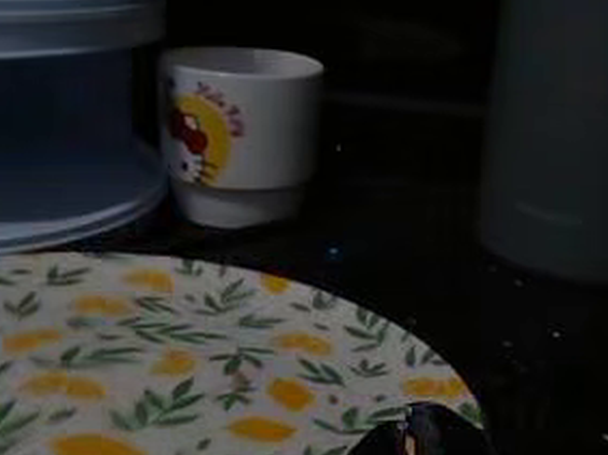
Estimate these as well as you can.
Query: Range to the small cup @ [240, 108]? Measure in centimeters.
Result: It's roughly 42.3 centimeters from the lens.
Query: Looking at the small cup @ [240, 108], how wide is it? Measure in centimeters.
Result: I'd estimate 7.7 centimeters.
